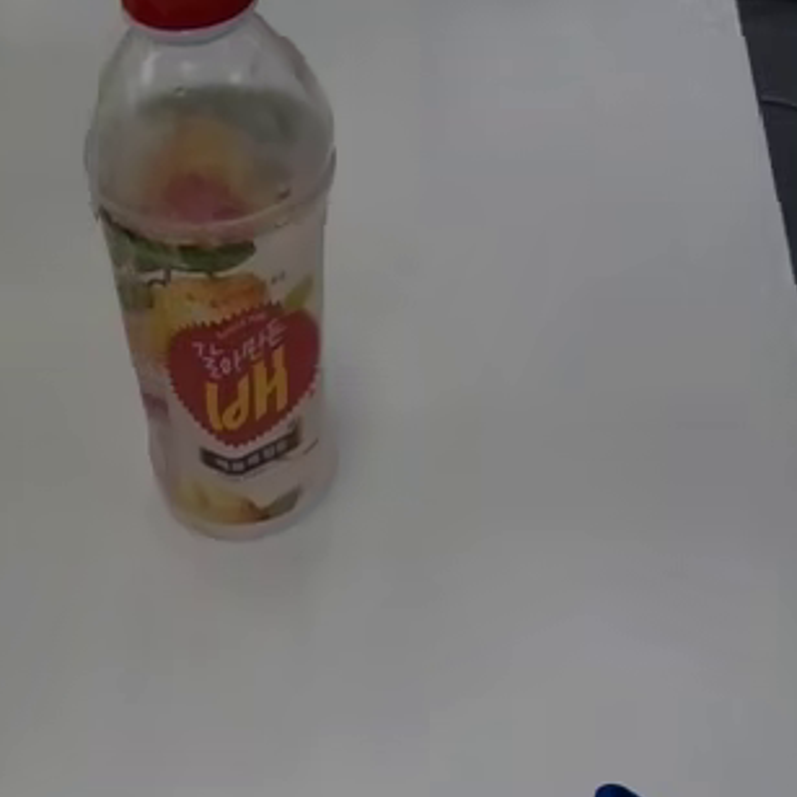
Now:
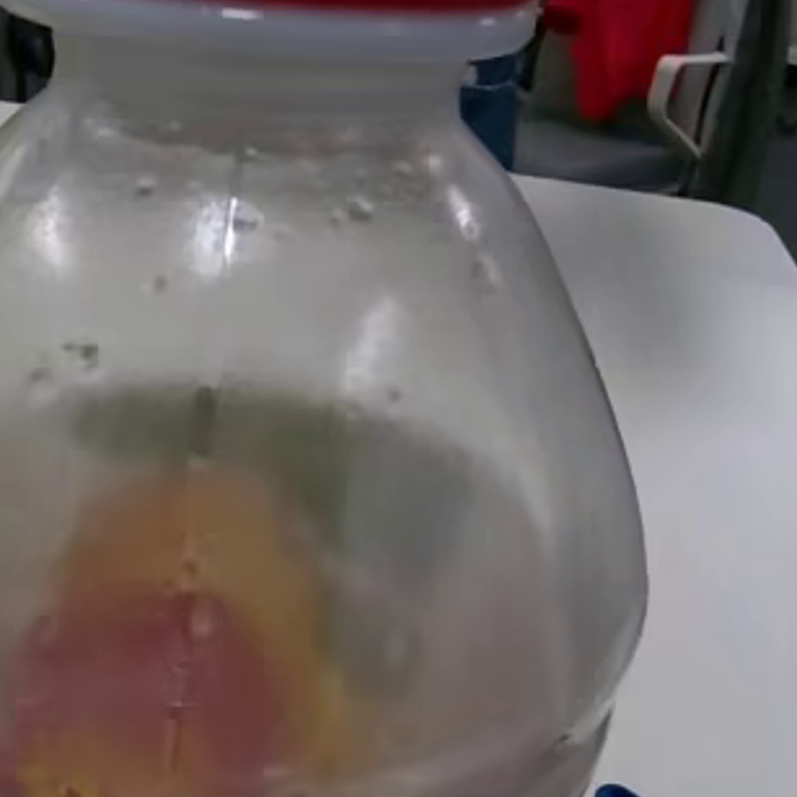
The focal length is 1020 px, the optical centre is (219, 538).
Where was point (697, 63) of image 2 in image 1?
out of view
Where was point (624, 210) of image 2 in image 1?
out of view
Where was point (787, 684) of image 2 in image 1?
[586, 171]
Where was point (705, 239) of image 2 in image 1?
out of view
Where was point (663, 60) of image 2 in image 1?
out of view
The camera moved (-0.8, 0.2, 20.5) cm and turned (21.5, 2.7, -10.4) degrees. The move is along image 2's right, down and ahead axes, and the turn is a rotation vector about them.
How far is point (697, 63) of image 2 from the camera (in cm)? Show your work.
Same point in image 1: out of view, so can't triangulate
Estimated depth ≈ 214.6 cm
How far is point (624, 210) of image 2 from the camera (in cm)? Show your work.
Same point in image 1: out of view, so can't triangulate
Estimated depth ≈ 65.9 cm
